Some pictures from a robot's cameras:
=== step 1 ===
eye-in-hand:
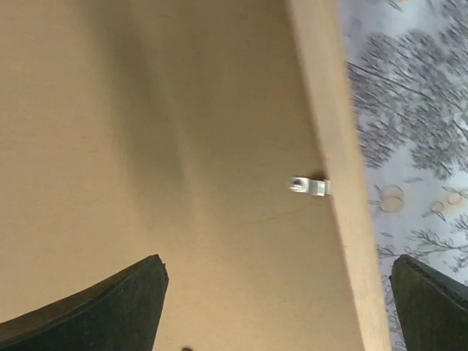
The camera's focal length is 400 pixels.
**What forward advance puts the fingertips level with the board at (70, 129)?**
7.2 cm

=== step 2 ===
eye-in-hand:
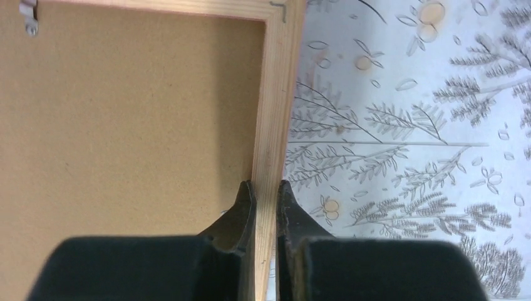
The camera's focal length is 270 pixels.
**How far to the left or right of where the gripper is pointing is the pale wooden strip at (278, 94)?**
0.6 cm to the right

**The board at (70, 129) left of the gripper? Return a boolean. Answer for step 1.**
True

